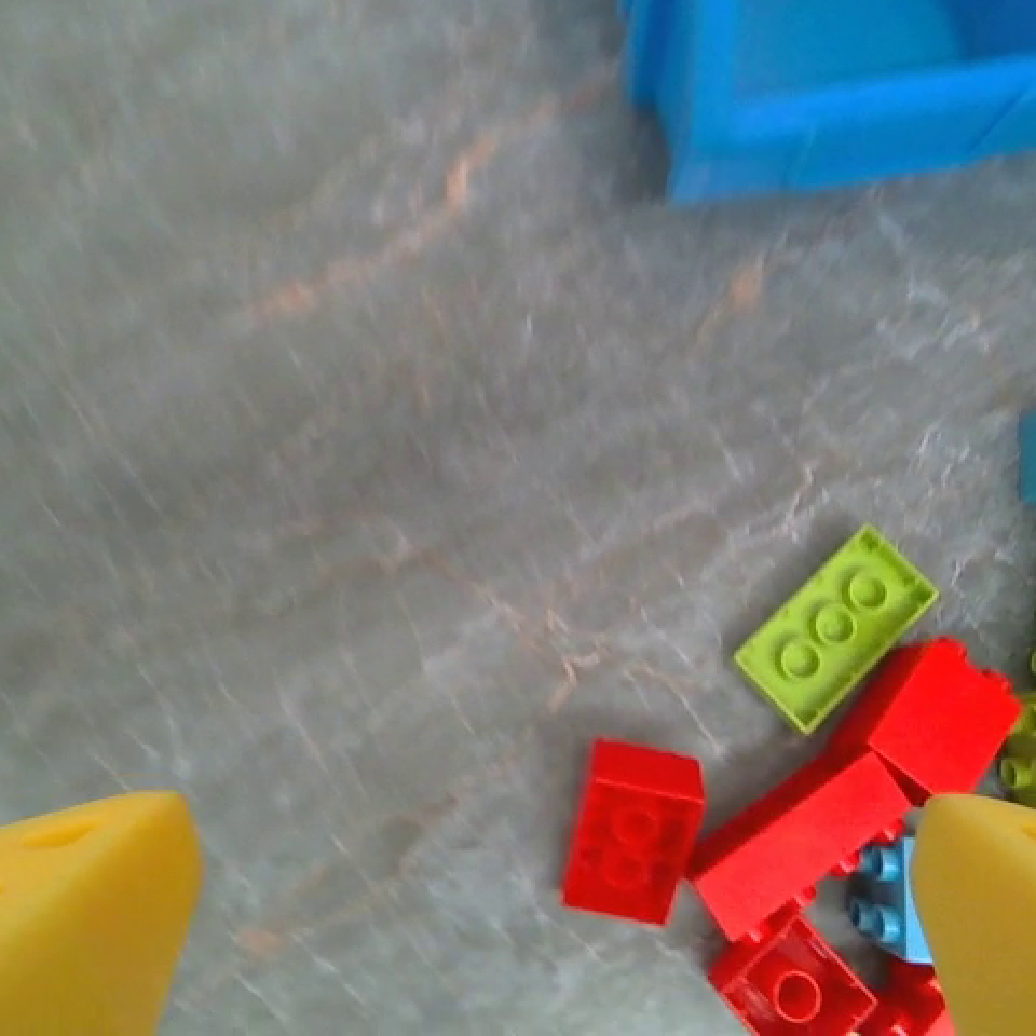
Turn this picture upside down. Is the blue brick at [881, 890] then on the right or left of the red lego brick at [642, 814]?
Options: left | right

left

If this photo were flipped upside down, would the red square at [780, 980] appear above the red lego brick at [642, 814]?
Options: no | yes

yes

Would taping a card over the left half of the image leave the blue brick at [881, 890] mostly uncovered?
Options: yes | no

yes

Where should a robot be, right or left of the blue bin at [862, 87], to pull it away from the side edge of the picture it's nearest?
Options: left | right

left

